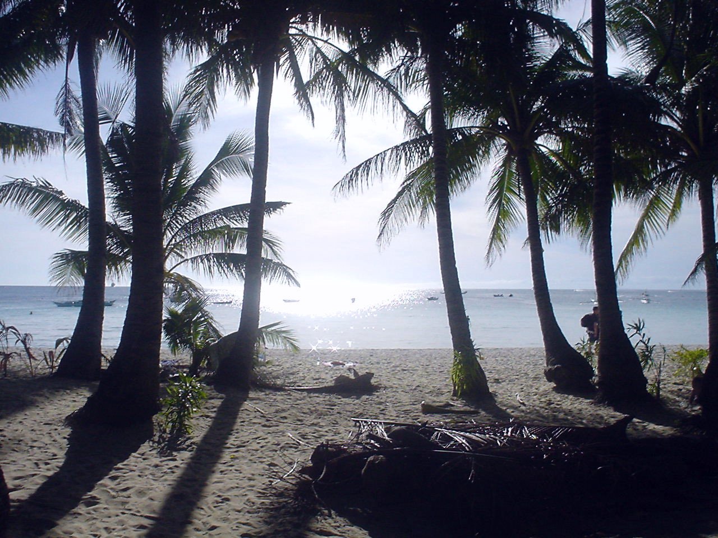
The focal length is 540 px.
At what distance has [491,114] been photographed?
10453mm

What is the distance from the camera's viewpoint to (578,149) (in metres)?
10.2

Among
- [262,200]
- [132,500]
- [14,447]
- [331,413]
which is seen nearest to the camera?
[132,500]

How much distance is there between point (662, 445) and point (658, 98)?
21.3ft

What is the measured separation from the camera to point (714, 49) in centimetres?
877

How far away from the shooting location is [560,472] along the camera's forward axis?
457 centimetres

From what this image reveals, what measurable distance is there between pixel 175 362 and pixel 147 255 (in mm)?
5967

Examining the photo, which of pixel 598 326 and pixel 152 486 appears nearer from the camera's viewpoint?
pixel 152 486

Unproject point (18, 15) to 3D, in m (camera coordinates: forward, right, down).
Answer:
(7.71, -4.90, -3.65)

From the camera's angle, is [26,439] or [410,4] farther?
[410,4]

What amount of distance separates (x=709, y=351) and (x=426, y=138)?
6.29 meters

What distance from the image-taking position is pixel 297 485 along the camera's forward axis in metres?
4.81

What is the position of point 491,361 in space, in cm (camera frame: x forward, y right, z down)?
(1570, 388, 270)

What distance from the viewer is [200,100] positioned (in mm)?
10930

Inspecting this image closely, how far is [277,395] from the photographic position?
903 centimetres

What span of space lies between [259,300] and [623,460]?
20.6ft

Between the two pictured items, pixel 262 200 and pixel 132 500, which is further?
pixel 262 200

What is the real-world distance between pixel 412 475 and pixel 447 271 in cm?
515

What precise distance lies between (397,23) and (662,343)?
22.3 meters

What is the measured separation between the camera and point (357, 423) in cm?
591

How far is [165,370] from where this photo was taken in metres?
10.0

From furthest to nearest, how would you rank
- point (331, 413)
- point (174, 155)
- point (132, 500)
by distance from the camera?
point (174, 155), point (331, 413), point (132, 500)

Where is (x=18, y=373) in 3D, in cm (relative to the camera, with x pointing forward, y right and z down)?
(979, -622, 191)
